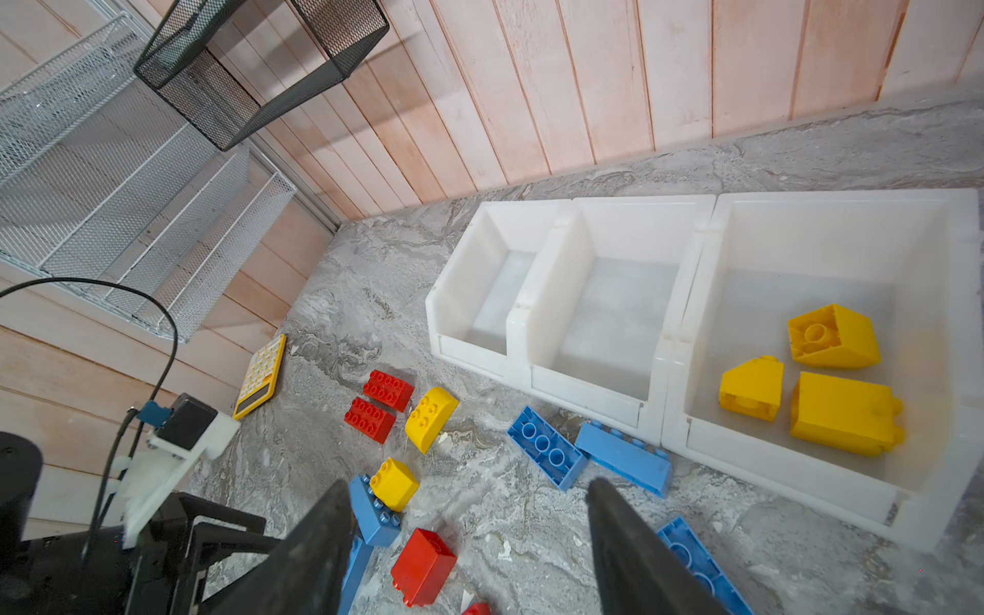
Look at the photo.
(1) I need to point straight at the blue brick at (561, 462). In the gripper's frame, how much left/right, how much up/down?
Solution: Right: 78 mm and down: 146 mm
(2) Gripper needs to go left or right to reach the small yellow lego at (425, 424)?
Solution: Left
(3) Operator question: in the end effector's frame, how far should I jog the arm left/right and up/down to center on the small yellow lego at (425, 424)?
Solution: Left: 42 mm and down: 185 mm
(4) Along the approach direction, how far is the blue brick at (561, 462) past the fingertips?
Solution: 130 mm
